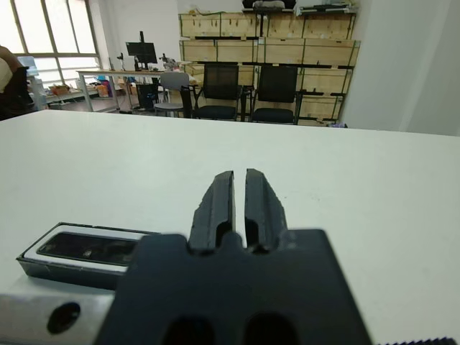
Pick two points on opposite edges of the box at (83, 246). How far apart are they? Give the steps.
Actual span ~ 5.5 cm
Edge pixels: (80, 284), (86, 225)
Span in the image = sqrt((86 - 80)**2 + (284 - 225)**2) = 59 px
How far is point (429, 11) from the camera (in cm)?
185.3
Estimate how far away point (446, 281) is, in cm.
18.8
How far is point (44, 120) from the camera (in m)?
0.611
